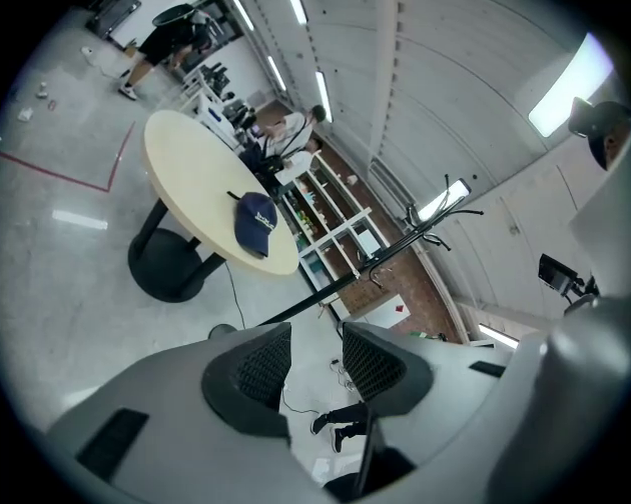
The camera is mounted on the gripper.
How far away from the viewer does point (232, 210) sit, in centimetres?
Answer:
48.0 cm
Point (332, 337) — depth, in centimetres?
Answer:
263.7 cm
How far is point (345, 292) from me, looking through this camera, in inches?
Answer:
141.5 in
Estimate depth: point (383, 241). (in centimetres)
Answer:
296.5 cm
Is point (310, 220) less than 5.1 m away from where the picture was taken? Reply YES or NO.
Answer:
YES
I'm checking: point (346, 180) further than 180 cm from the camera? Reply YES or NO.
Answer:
YES
